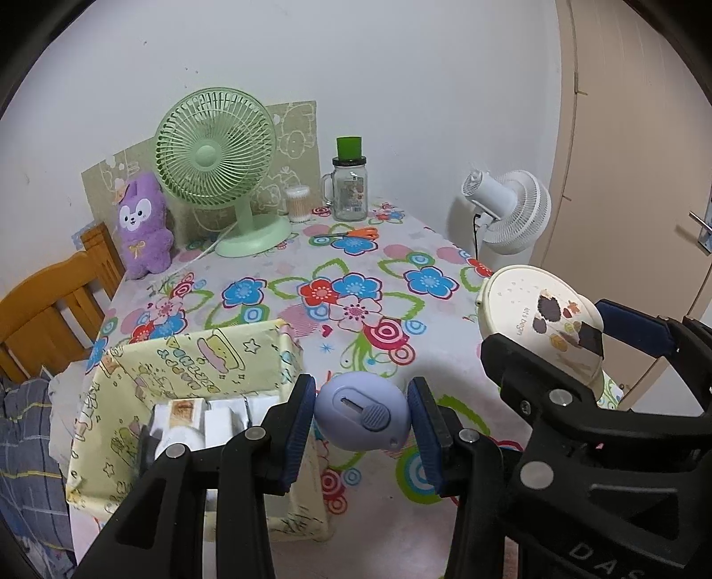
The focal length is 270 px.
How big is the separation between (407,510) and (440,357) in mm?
170

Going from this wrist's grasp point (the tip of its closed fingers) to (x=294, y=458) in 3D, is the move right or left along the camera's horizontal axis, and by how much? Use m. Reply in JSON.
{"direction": "left", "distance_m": 0.020}

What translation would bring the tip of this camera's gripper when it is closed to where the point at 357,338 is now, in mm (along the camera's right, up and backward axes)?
(-1, 3, -194)

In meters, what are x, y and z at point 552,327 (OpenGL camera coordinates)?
(0.090, -0.007, -0.104)

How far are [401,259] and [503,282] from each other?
343 millimetres

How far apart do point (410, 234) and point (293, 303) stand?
28.6cm

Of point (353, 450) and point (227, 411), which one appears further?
point (227, 411)

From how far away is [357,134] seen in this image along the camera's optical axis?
59.0 cm

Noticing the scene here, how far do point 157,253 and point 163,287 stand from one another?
0.289 ft

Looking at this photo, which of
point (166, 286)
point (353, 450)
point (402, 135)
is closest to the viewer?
point (353, 450)

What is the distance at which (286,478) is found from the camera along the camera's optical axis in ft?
0.212

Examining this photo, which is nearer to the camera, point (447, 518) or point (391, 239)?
point (447, 518)

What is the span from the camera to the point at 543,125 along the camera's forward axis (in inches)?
29.27

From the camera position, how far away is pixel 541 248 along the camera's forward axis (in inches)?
43.54

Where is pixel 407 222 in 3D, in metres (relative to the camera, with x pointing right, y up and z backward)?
(0.108, 0.198, -0.578)

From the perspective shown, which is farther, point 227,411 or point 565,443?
point 227,411

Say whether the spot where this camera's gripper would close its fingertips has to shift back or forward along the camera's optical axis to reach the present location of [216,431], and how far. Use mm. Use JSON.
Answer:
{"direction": "forward", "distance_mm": 54}

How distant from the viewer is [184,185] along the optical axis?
345 mm

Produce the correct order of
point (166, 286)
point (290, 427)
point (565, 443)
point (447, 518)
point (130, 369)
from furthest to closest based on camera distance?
1. point (166, 286)
2. point (130, 369)
3. point (447, 518)
4. point (290, 427)
5. point (565, 443)

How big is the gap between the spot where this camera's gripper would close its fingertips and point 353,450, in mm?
34

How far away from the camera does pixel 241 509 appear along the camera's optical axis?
46 millimetres

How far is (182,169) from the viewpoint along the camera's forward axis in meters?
0.324

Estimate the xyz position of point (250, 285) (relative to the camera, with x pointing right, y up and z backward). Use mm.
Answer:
(-173, 42, -414)

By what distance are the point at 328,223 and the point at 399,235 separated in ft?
0.537

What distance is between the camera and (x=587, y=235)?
2.753 feet

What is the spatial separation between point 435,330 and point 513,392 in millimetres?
260

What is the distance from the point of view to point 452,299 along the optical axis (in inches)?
14.67
